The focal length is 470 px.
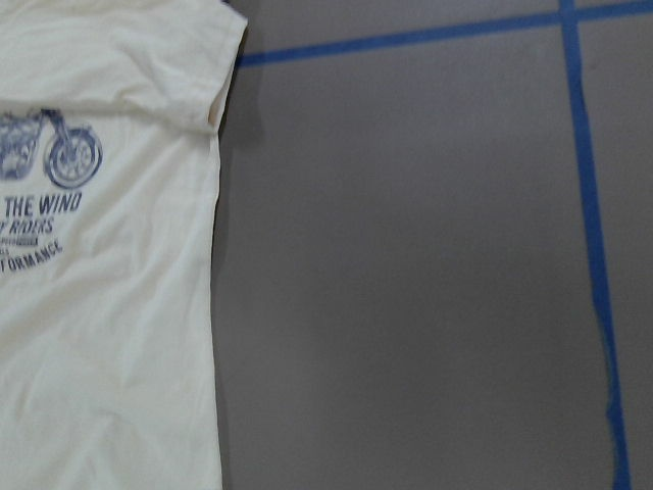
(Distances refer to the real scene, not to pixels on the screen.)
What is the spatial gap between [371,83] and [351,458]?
0.252m

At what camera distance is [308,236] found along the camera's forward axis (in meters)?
0.325

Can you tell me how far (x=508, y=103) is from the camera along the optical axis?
0.311m

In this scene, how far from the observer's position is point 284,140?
1.113 feet

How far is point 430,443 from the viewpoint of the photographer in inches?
11.44

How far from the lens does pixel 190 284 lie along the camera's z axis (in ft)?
1.099

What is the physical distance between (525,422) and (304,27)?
0.306 meters

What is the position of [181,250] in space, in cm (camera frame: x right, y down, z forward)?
(-10.6, 0.5, 34.0)

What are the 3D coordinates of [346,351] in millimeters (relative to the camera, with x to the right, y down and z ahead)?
(12, 71, 309)

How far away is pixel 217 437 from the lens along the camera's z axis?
318 millimetres

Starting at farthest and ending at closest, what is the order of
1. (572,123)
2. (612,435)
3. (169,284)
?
(169,284)
(572,123)
(612,435)

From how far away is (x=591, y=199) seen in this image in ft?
0.960

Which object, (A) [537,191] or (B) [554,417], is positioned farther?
(A) [537,191]

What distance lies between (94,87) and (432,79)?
0.263 metres

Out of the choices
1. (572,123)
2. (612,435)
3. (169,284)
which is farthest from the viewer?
(169,284)

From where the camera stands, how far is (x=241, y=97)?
0.351 metres

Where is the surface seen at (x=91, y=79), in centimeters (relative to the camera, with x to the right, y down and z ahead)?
(-19.0, -13.2, 37.8)

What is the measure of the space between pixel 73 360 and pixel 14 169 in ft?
0.537

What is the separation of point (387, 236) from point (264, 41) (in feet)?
0.573

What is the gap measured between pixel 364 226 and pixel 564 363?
0.487 ft

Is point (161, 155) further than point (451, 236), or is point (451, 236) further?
point (161, 155)

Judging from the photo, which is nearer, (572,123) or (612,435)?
(612,435)

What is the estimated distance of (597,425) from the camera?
275 millimetres
